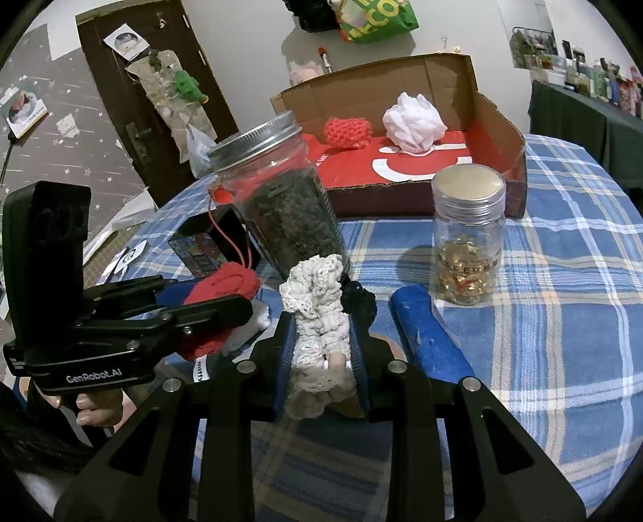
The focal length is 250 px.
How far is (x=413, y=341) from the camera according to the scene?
0.12m

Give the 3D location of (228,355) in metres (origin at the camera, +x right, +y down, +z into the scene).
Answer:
(-0.068, 0.073, 0.165)

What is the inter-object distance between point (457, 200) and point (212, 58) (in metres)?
1.86

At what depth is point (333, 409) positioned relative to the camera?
116mm

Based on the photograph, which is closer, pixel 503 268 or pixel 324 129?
pixel 503 268

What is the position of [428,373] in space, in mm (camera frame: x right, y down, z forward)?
(54, 59, 106)

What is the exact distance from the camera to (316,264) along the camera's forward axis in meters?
0.12

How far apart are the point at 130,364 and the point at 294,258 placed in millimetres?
113

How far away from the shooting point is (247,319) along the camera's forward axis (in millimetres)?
136

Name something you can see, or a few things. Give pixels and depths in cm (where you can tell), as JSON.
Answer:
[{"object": "open cardboard box", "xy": [402, 84], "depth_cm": 32.3}, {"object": "blue plaid cloth", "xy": [563, 321]}, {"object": "white mesh puff", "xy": [414, 121]}, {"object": "small jar", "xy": [468, 237], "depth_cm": 10.7}]

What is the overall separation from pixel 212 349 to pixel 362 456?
103 mm

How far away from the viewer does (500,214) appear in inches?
3.79

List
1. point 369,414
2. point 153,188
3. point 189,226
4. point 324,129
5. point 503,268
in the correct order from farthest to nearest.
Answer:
1. point 153,188
2. point 324,129
3. point 189,226
4. point 503,268
5. point 369,414

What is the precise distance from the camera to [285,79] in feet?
3.85

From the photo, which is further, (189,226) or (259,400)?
(189,226)

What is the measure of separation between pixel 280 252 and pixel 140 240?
52.5cm

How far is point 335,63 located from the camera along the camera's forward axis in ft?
3.31

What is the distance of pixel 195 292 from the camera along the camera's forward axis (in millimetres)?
144
